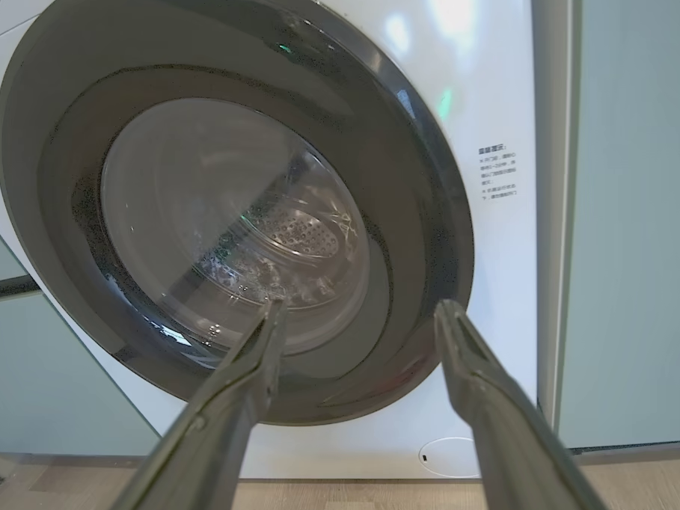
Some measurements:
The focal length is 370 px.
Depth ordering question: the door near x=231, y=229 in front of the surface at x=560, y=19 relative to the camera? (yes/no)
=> No
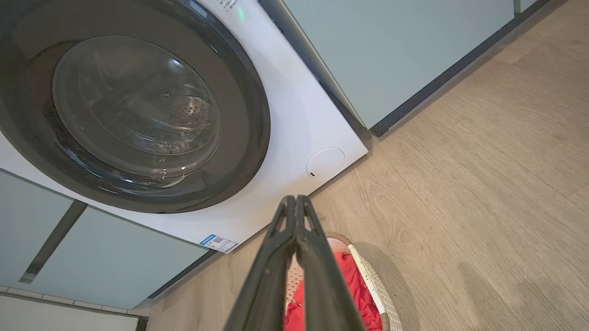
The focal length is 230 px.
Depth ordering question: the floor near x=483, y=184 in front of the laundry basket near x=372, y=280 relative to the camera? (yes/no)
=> No
